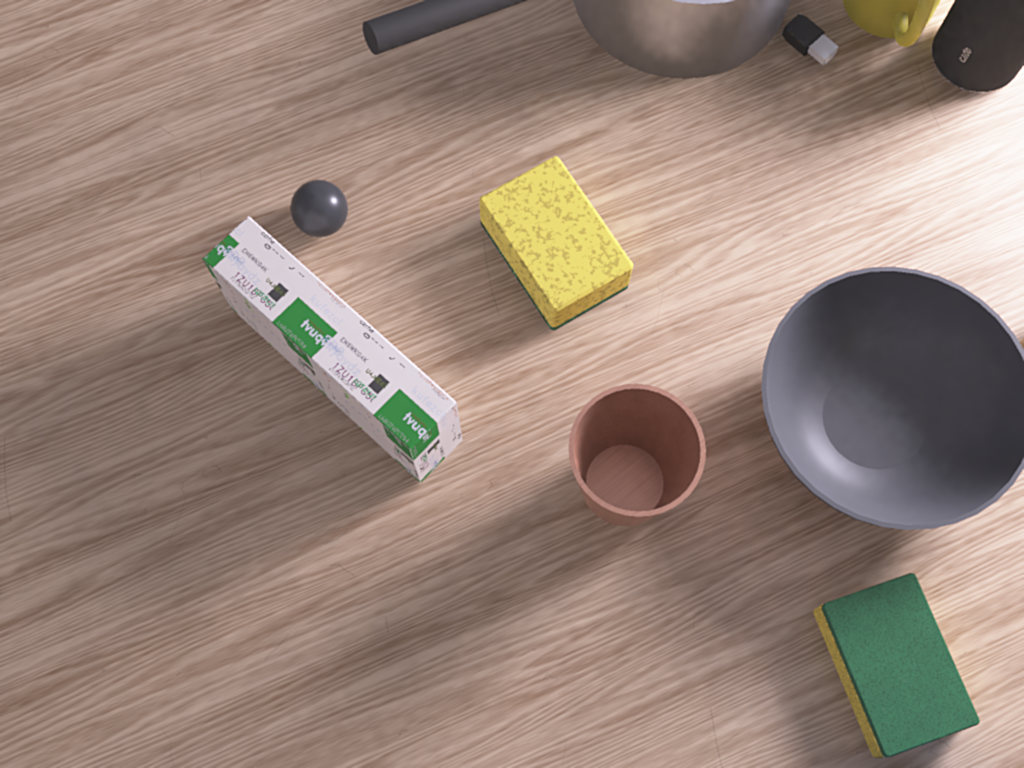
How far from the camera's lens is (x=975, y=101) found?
89.2 cm

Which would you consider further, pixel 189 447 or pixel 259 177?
pixel 259 177

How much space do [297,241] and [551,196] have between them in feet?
0.599

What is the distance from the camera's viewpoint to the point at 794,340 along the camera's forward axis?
2.629 feet

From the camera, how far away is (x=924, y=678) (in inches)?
29.08

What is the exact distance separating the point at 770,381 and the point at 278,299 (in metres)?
0.315

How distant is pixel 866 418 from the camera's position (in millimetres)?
814

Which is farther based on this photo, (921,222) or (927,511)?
(921,222)

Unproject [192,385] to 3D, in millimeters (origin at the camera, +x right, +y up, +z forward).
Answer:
(-216, -1, 827)

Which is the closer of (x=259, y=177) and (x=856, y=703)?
(x=856, y=703)

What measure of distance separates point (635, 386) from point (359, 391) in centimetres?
16.6

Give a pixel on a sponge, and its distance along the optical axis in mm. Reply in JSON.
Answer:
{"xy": [555, 243], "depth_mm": 816}

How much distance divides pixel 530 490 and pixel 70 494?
11.93 inches

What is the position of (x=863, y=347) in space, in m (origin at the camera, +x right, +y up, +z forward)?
(0.238, 0.025, 0.825)

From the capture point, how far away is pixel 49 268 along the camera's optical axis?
0.854m

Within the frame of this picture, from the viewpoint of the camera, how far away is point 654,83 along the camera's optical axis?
89.8 cm

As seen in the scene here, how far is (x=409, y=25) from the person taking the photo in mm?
775

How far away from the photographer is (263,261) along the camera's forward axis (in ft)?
2.495

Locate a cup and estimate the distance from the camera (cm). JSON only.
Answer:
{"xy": [635, 453], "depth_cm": 80.7}
